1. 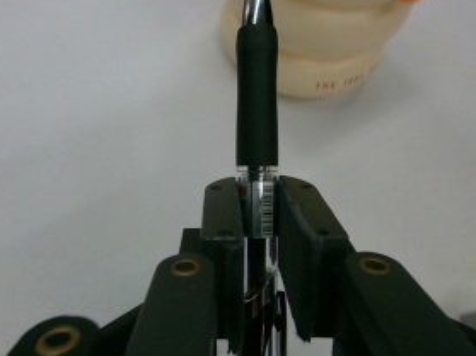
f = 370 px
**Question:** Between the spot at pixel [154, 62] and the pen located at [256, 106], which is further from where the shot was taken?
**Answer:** The spot at pixel [154, 62]

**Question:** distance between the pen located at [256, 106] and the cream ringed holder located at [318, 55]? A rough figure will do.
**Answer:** 12 cm

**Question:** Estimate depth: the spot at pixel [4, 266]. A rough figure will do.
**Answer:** 16 cm

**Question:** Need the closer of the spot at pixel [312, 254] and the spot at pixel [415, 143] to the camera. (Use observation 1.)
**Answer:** The spot at pixel [312, 254]

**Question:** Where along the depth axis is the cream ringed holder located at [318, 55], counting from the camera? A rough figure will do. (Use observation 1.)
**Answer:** 19 cm

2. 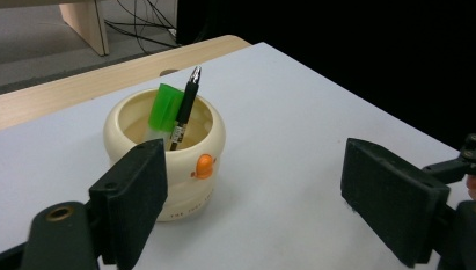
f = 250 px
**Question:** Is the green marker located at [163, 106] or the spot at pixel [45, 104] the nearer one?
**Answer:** The green marker located at [163, 106]

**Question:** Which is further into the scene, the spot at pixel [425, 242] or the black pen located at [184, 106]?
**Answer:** The black pen located at [184, 106]

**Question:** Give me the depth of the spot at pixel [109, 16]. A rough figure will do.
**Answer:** 194 cm

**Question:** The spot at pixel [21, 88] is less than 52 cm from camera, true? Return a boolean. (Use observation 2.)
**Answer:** False

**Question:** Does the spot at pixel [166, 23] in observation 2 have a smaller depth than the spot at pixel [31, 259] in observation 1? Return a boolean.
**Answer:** False

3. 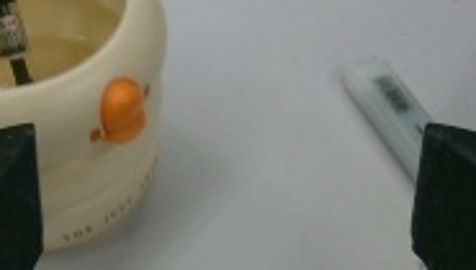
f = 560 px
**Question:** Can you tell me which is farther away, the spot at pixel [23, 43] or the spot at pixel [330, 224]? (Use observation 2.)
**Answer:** The spot at pixel [23, 43]

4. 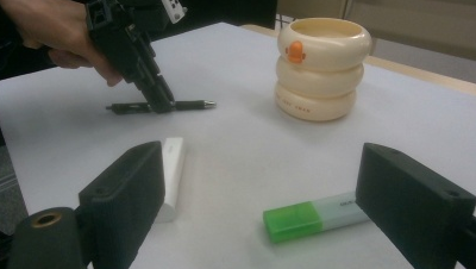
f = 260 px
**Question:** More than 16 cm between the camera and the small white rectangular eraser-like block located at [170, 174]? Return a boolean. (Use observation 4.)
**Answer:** True

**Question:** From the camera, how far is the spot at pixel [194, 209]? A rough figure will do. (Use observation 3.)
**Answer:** 25 cm

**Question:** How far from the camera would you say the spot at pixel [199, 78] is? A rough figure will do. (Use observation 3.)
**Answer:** 29 cm

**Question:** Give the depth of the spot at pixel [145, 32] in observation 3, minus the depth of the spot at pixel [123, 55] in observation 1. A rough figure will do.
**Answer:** -5 cm

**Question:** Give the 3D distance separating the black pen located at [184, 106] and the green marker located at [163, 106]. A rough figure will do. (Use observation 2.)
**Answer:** 2 cm

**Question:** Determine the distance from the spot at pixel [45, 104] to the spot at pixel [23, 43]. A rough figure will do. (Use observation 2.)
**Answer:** 167 cm

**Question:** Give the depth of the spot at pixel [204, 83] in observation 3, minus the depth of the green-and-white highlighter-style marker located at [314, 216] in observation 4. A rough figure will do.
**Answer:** 9 cm

